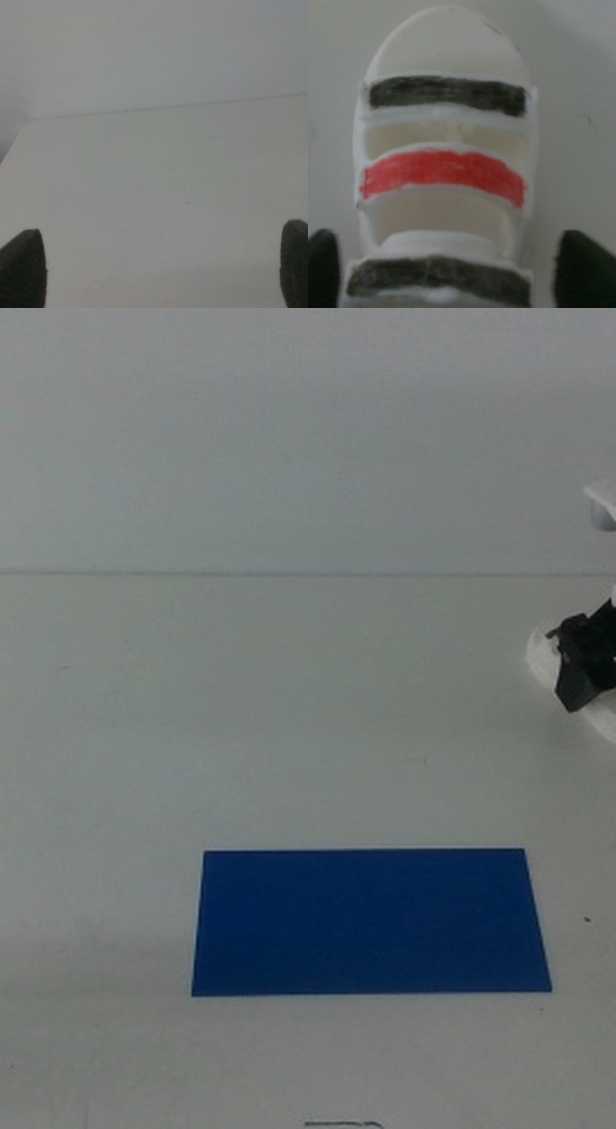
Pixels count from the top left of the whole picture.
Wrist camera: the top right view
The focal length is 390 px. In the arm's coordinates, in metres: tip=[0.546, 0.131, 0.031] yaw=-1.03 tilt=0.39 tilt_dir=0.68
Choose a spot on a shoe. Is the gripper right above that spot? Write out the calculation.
Shoe: at (444, 172)
Going straight down, the gripper lands at: (449, 256)
Offset right in the picture: about -0.001 m
Offset up in the picture: about 0.026 m
Picture right, in the arm's axes = (cos(yaw), sin(yaw)) = (cos(-1.03), sin(-1.03)) = (0.515, -0.857)
Picture up, in the arm's axes = (-sin(yaw), cos(yaw)) = (0.857, 0.515)
Move = offset right * picture right + offset up * picture up = -0.001 * (0.515, -0.857) + 0.026 * (0.857, 0.515) = (0.022, 0.014) m
New position = tip + move = (0.546, 0.131) + (0.022, 0.014) = (0.568, 0.145) m
Length of the move = sqrt(0.022^2 + 0.014^2) = 0.026 m
Lined up (within 0.02 m)? 0.026 >= 0.02, so no
